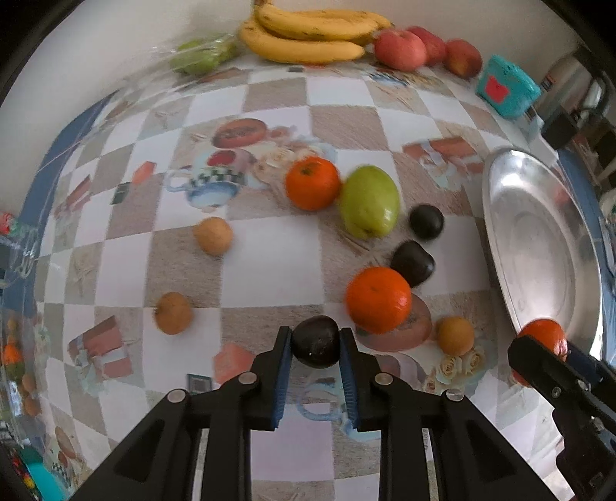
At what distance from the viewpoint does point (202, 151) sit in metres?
0.178

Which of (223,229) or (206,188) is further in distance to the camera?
(206,188)

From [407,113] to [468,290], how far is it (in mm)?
182

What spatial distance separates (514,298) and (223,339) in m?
0.227

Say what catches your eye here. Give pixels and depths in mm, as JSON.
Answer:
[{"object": "dark fruit", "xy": [316, 341], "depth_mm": 112}]

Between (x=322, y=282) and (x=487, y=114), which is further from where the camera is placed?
(x=487, y=114)

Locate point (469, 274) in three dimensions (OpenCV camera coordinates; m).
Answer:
(0.118, 0.003, 0.149)

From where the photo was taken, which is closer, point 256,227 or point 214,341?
point 214,341

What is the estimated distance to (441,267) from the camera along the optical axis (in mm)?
151

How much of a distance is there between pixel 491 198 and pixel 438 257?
3.47 inches

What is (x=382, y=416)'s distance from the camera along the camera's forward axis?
0.065 metres

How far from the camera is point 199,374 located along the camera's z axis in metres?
0.131

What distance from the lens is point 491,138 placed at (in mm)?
190

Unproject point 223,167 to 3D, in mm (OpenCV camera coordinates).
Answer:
(-73, -85, 172)

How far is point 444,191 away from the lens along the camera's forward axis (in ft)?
0.549

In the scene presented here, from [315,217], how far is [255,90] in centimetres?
17.8

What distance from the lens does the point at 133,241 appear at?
0.513ft

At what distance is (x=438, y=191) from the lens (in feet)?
0.548
